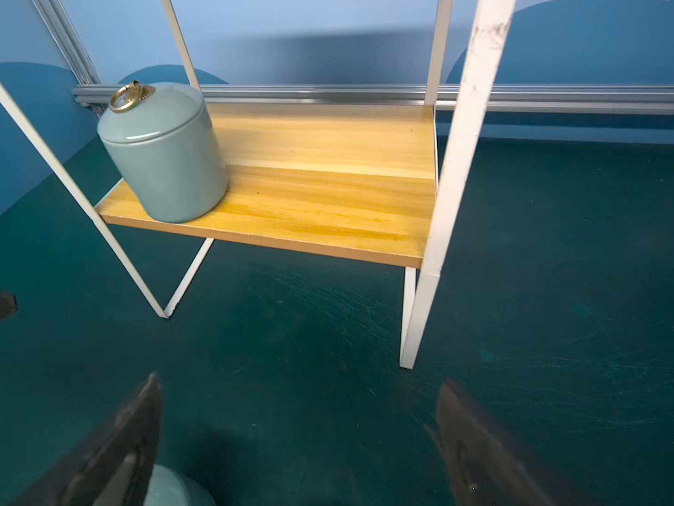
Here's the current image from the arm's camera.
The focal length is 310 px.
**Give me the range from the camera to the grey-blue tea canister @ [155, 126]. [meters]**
~0.217 meters

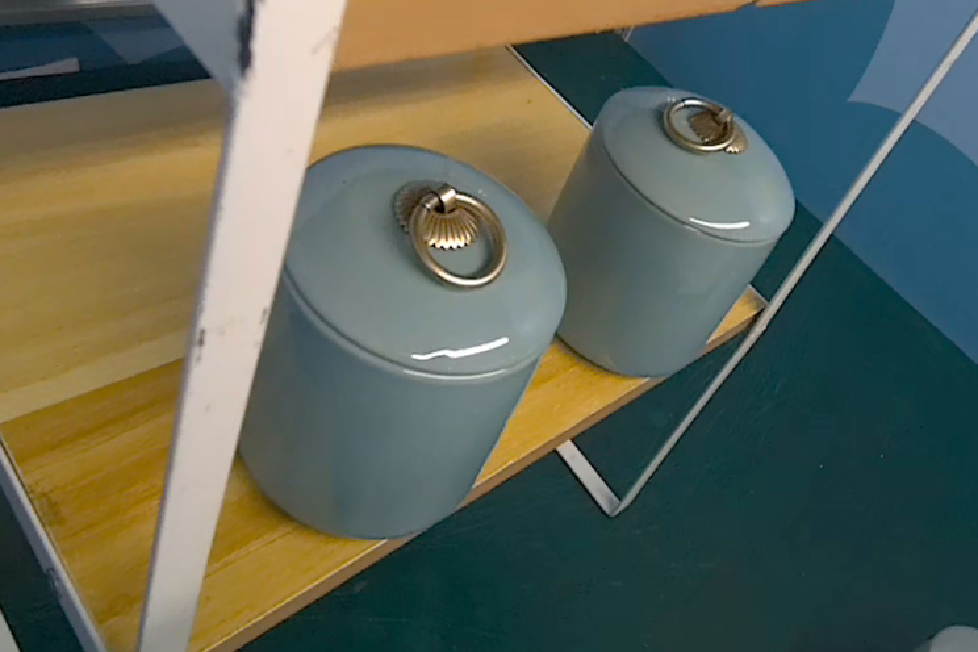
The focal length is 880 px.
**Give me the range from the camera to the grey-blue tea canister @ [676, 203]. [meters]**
~0.274 meters

